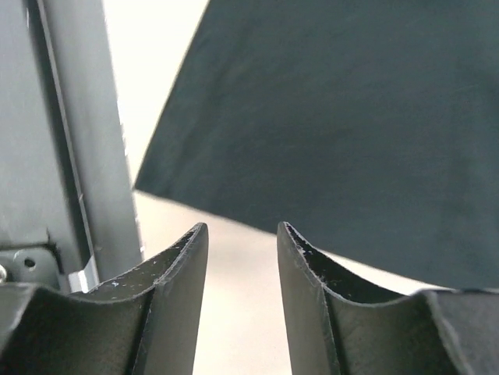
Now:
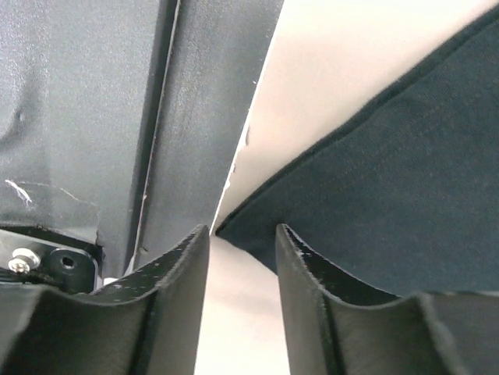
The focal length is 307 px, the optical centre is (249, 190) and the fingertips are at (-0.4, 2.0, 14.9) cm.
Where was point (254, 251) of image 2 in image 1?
[165, 193]
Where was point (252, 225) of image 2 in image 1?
[156, 169]
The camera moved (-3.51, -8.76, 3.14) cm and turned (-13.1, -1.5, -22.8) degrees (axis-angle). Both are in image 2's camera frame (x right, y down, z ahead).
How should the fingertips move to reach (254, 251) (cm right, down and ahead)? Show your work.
Same point in image 1: (165, 193)
Lens distortion: small
Without the rotation = (165, 193) rotated by (13.1, 1.5, 22.8) degrees = (190, 91)
Disparity in y = 91 − 251 = -160 px
Pixels from centre = 91 − 190 = -99 px
Depth = (focal length × move down − pixels from centre × move ahead) / disparity = (307 × (-8.76) − (-99) × 3.14) / (-160) = (-2689.32 − (-310.86)) / (-160) = -2378.46 / (-160) = 14.9 cm
Right of the camera = (x − centre x) × depth / focal length = (254 − 249) × 14.9 / 307 = 0.2 cm
Down from the camera = (y − centre y) × depth / focal length = (251 − 190) × 14.9 / 307 = 3.0 cm
Offset = (right, down, depth) − fingertips = (0.2, 3.0, 14.9) − (-0.4, 2.0, 14.9) = (0.6, 1.0, 0.0) cm
Between the fingers? yes
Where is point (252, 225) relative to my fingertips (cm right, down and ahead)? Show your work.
Same point in image 1: (156, 169)
Lens distortion: small
Without the rotation = (156, 169) rotated by (13.1, 1.5, 22.8) degrees = (190, 63)
Disparity in y = 63 − 225 = -162 px
Pixels from centre = 63 − 190 = -127 px
Depth = (focal length × move down − pixels from centre × move ahead) / disparity = (307 × (-8.76) − (-127) × 3.14) / (-162) = (-2689.32 − (-398.78)) / (-162) = -2290.54 / (-162) = 14.1 cm
Right of the camera = (x − centre x) × depth / focal length = (252 − 249) × 14.1 / 307 = 0.1 cm
Down from the camera = (y − centre y) × depth / focal length = (225 − 190) × 14.1 / 307 = 1.6 cm
Offset = (right, down, depth) − fingertips = (0.1, 1.6, 14.1) − (-0.4, 2.0, 14.9) = (0.5, -0.4, -0.8) cm
Between the fingers? yes
